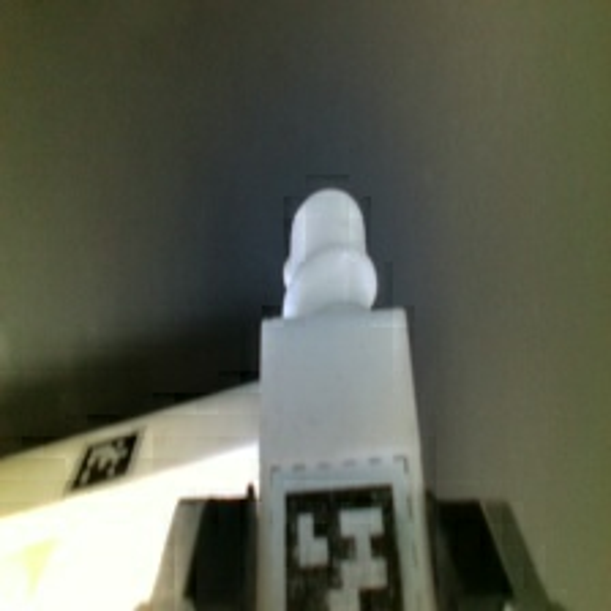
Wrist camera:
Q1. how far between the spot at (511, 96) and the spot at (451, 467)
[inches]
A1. 3.7 in

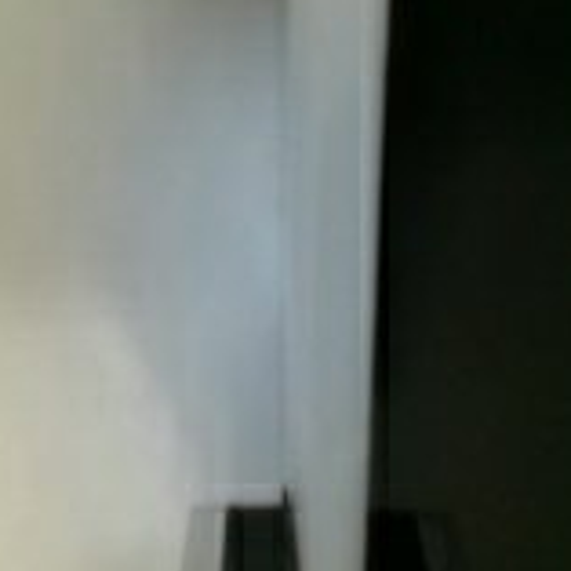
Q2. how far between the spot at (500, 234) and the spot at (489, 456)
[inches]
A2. 1.0 in

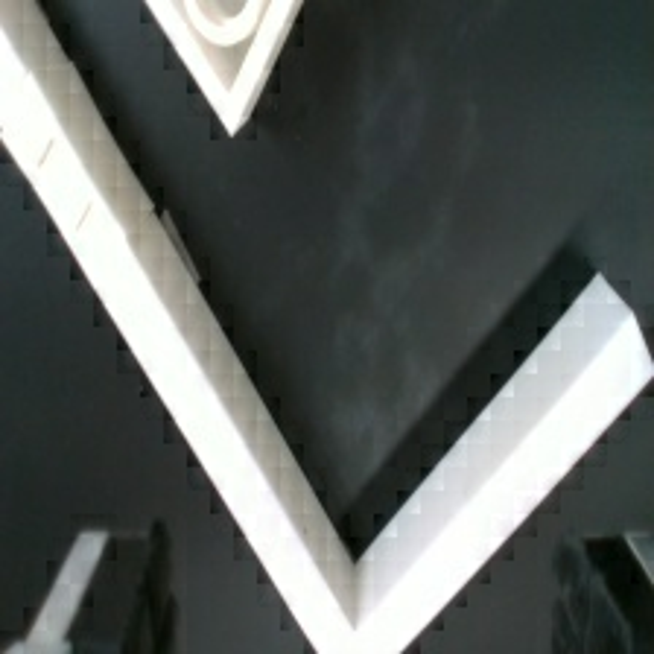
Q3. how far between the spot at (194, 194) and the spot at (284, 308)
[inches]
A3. 2.0 in

